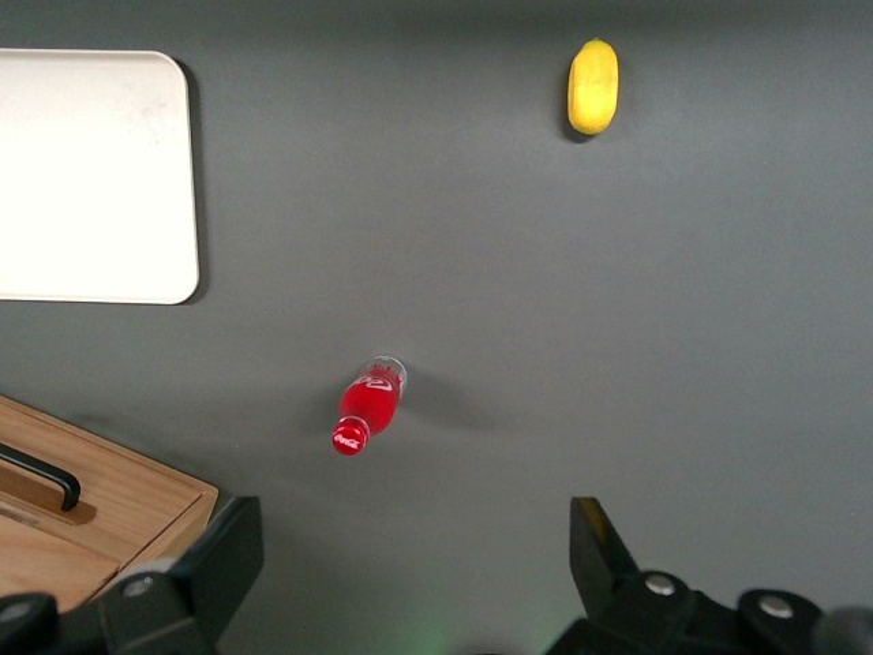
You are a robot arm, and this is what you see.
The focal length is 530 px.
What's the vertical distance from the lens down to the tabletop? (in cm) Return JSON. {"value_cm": 59.6}
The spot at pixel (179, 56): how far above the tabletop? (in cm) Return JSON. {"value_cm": 0.0}
